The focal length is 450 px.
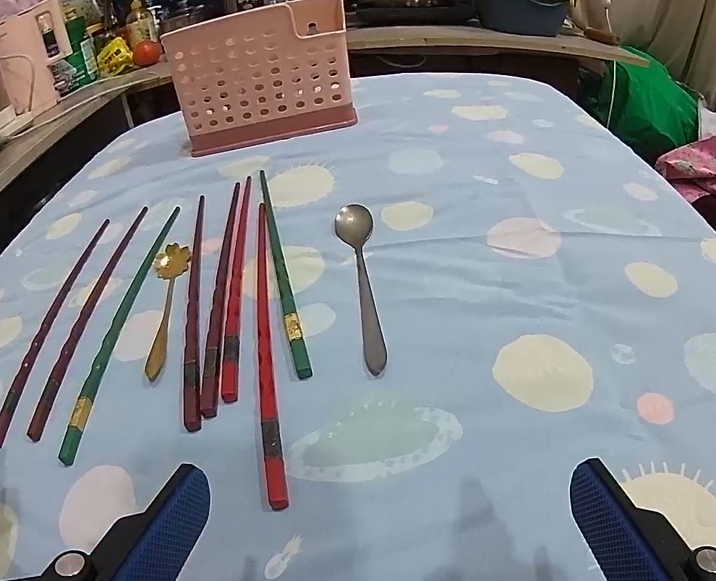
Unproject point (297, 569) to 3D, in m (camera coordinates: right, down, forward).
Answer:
(-0.024, 0.100, 0.139)

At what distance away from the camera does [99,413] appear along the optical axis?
0.675ft

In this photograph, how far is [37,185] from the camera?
0.659m

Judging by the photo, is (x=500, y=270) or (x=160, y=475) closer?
(x=160, y=475)

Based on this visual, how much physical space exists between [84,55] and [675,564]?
48.15 inches

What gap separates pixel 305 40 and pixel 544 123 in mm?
262

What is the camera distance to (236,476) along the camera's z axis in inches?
6.78

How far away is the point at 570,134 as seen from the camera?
0.406 meters

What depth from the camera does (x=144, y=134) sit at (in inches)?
23.46

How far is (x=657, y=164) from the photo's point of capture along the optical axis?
0.880m

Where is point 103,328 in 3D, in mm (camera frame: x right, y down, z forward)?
(-166, 20, 259)

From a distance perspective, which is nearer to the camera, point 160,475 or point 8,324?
point 160,475

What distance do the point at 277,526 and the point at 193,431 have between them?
6.5cm

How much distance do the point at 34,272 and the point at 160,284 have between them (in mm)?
173

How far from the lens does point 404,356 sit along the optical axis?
21.1cm

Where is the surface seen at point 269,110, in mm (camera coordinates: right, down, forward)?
(-94, -191, 440)

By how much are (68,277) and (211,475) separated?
24.5 cm

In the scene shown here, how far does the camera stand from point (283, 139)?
45.0 cm

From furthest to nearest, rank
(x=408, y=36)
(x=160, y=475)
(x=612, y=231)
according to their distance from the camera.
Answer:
(x=408, y=36)
(x=612, y=231)
(x=160, y=475)

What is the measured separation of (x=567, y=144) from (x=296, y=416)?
36.0 cm

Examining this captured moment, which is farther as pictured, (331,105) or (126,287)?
(331,105)

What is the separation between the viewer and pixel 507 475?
15.8 cm

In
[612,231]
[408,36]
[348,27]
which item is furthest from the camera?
[348,27]
